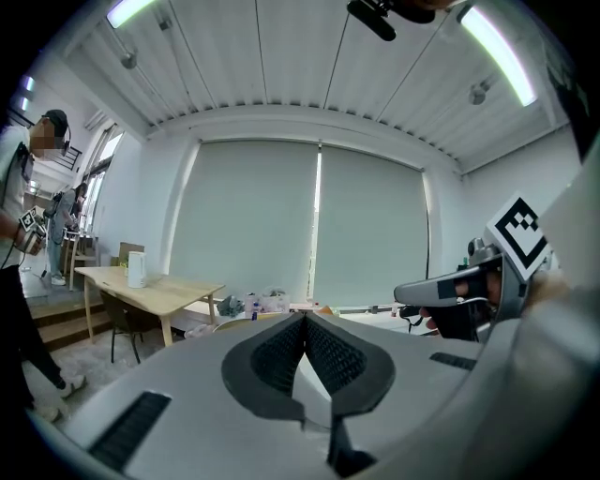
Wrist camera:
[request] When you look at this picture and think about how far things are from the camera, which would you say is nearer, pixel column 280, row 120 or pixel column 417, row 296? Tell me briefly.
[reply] The nearer one is pixel column 417, row 296.
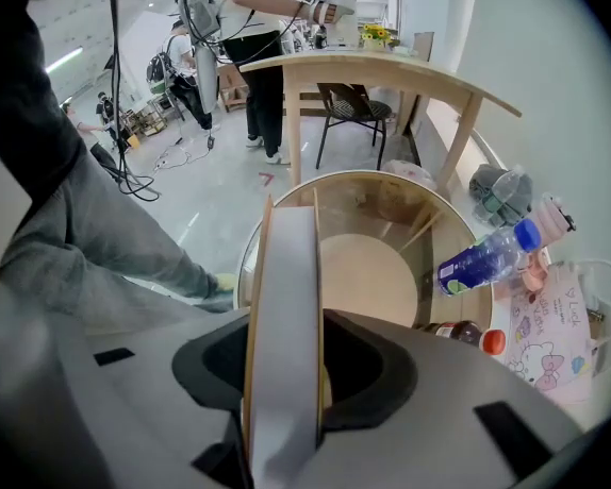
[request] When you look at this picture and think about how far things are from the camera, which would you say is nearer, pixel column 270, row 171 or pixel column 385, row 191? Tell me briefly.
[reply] The nearer one is pixel column 385, row 191.
